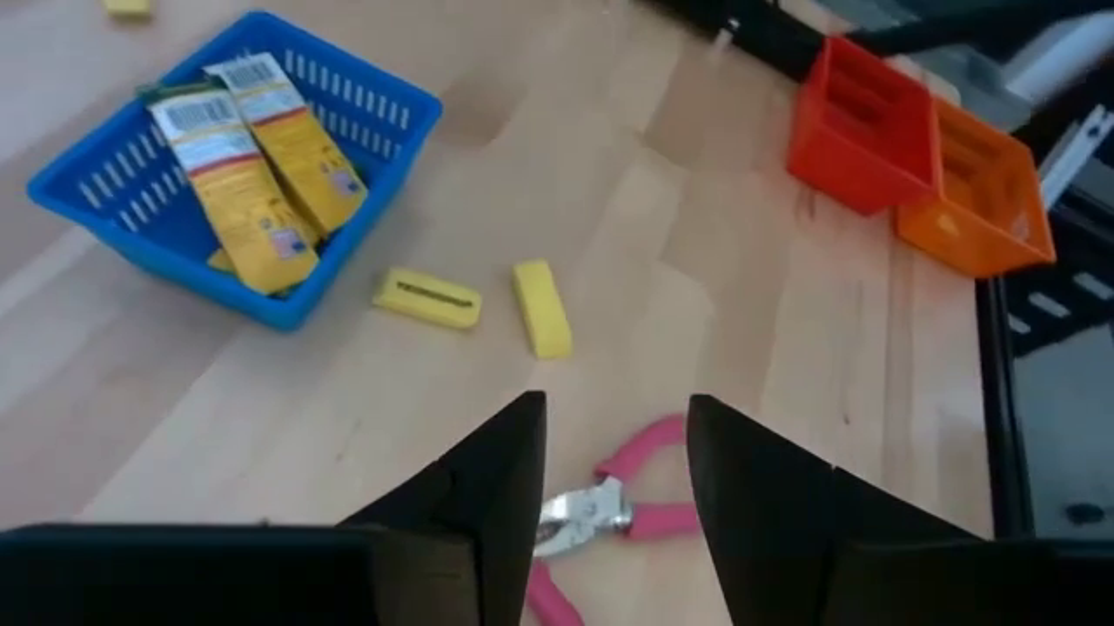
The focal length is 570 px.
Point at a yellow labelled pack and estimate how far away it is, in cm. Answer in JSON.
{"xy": [249, 214], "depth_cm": 26.2}
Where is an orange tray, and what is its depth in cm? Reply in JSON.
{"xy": [977, 226], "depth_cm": 45.4}
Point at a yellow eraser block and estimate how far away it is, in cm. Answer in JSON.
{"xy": [535, 287], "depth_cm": 33.3}
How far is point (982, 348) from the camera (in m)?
0.472
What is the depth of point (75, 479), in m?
0.230
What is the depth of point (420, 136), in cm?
29.4
